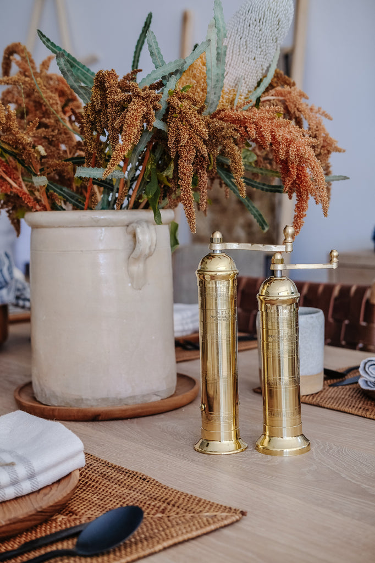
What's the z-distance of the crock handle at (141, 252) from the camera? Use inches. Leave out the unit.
41.7
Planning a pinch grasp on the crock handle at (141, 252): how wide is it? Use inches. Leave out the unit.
1.0
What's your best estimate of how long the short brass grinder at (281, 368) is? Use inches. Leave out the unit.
8.3
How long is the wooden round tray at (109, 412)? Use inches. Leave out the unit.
8.4
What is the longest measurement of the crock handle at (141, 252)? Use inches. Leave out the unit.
3.2
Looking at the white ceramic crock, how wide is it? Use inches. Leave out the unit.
6.7
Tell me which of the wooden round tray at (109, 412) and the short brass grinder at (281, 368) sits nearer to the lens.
short brass grinder
